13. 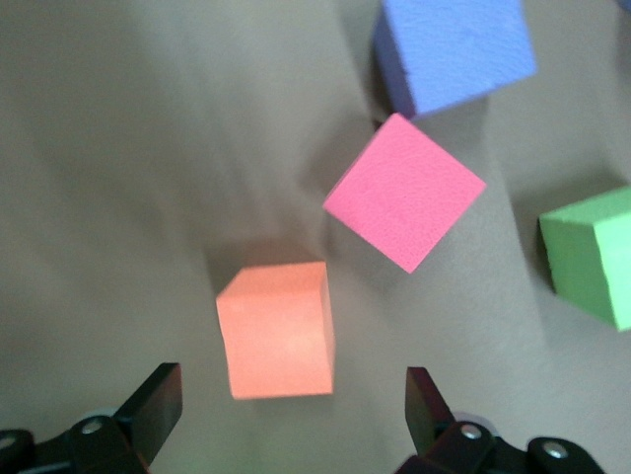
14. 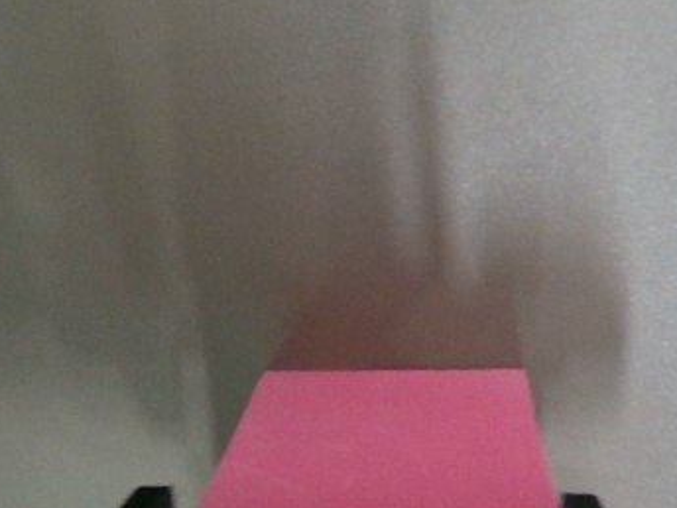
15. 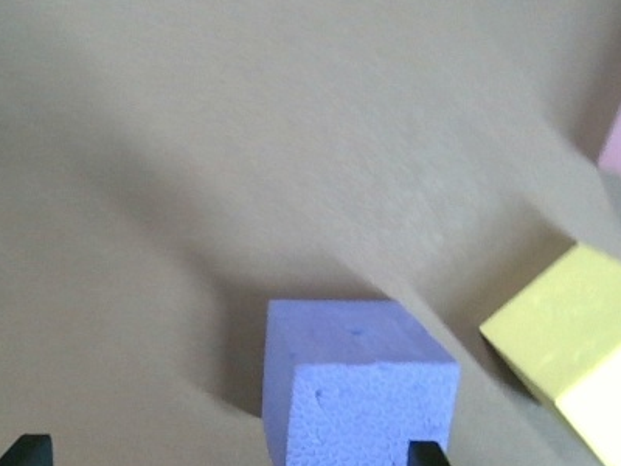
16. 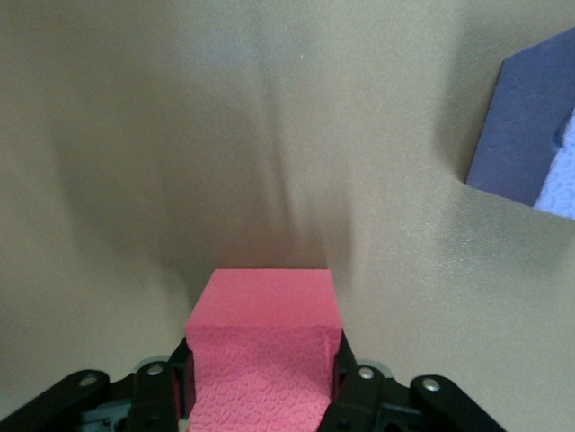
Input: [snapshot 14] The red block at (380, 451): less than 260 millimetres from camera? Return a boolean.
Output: true
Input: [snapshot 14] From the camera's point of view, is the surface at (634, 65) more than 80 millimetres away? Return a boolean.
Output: true
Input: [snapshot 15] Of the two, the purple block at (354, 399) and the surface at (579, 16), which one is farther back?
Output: the surface at (579, 16)
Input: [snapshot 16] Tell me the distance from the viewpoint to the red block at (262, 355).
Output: 124 millimetres
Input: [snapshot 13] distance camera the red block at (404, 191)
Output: 192 millimetres
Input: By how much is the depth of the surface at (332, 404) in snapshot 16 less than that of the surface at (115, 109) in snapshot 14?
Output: 78 millimetres
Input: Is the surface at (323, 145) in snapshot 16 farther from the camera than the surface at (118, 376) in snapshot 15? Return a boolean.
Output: false
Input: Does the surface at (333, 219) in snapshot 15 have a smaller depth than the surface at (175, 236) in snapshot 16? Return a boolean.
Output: false
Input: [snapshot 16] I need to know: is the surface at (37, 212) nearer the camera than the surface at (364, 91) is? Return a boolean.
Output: false
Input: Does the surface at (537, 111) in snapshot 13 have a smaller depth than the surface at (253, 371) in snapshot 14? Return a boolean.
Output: false
